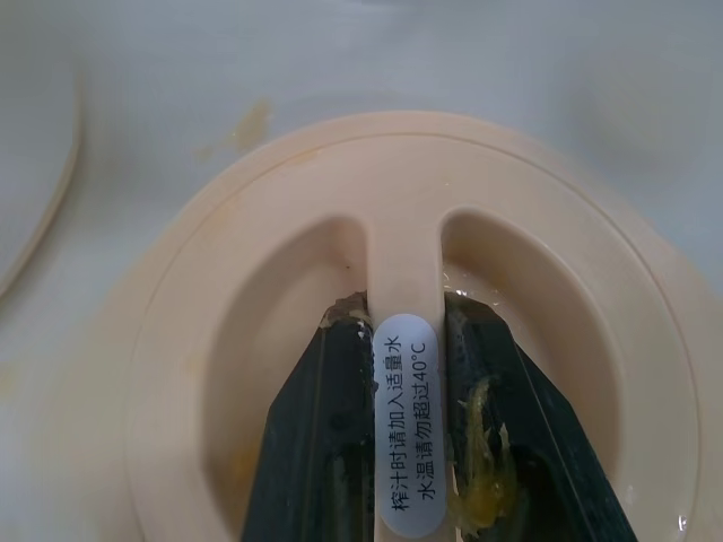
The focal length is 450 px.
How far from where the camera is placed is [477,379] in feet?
0.229

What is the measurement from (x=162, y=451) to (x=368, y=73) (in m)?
0.112

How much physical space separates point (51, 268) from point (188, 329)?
5.6 centimetres

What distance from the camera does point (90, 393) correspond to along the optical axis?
9.8cm

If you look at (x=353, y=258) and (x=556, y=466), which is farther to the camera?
(x=353, y=258)

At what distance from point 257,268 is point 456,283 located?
0.050 meters

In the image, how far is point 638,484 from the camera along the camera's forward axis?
0.281ft

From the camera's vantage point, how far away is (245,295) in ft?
0.332

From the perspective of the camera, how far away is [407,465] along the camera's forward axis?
3.09 inches

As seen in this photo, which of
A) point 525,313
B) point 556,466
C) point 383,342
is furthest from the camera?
point 525,313

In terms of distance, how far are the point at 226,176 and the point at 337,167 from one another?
27 mm

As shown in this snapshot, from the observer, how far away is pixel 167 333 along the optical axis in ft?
0.315

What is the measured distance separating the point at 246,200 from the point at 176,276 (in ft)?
0.078

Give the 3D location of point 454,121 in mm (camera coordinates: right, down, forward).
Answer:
(24, -39, 114)

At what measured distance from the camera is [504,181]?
0.352 ft

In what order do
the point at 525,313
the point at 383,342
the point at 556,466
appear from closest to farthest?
the point at 556,466, the point at 383,342, the point at 525,313

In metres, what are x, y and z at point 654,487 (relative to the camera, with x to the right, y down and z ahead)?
(0.057, 0.042, 0.085)

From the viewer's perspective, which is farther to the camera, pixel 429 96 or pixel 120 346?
pixel 429 96

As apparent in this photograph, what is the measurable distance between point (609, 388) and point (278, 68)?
0.123 metres

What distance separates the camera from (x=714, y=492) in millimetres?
83

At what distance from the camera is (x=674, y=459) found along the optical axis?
0.086m

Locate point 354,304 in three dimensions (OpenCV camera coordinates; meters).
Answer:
(-0.001, 0.007, 0.096)
